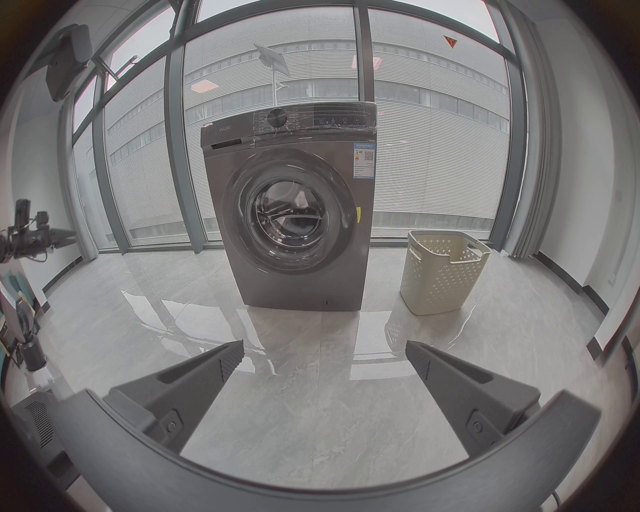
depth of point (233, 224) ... 0.604 m
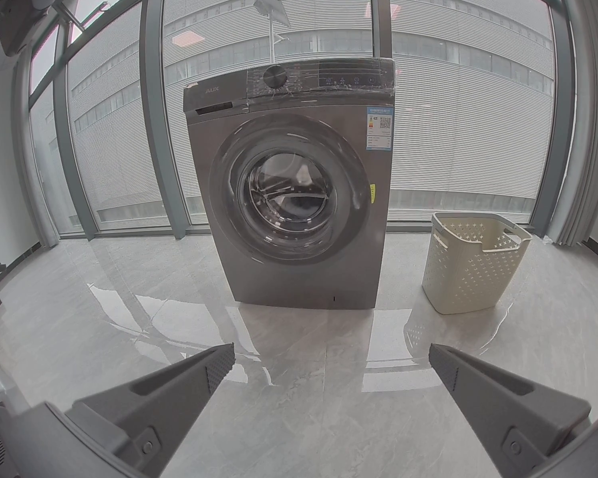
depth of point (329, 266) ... 0.691 m
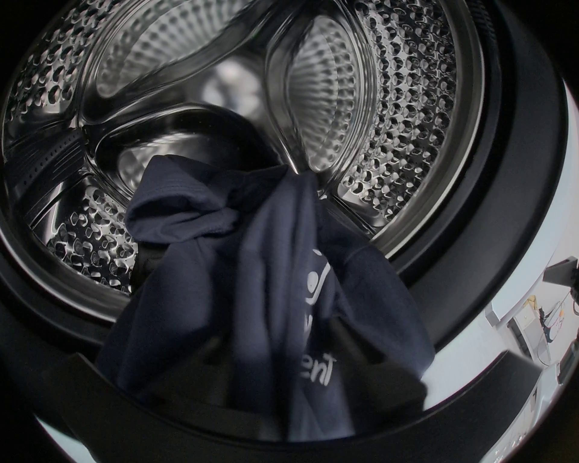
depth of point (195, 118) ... 0.157 m
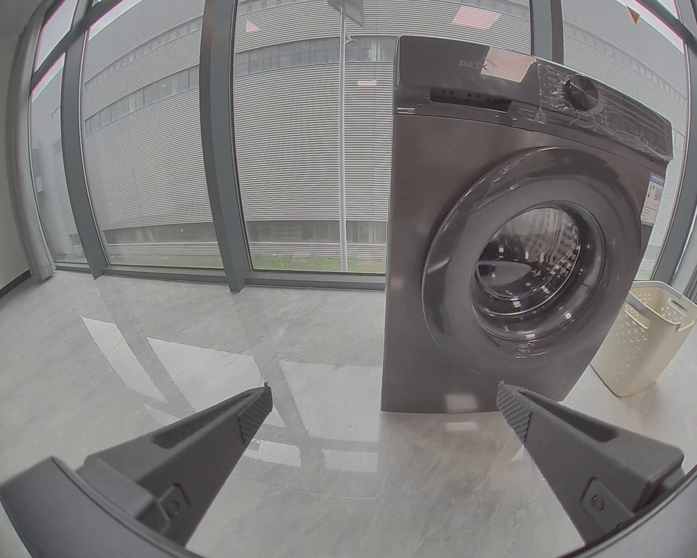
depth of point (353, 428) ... 0.605 m
